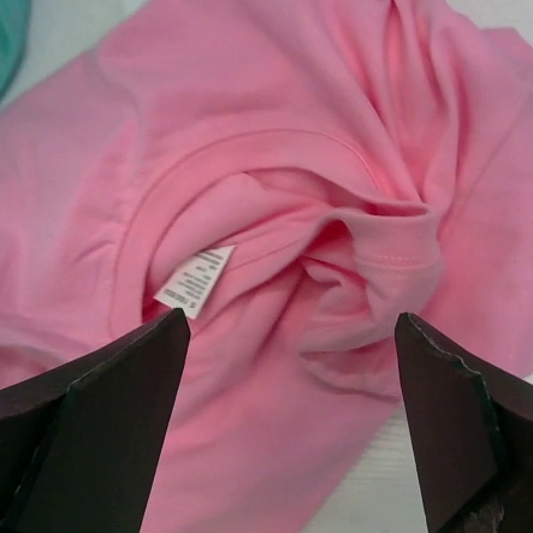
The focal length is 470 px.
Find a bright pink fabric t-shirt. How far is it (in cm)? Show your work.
Pixel: (327, 125)
Opposite edges: (105, 39), (389, 415)
Span in the image = √((389 − 105)² + (415 − 39)²) = 471 px
Real span ≈ 22.8 cm
Depth = focal length × real span / span in the image = 470 × 22.8 / 471 = 22.8 cm
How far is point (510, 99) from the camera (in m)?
0.186
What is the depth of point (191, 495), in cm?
22.9
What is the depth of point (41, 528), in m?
0.072
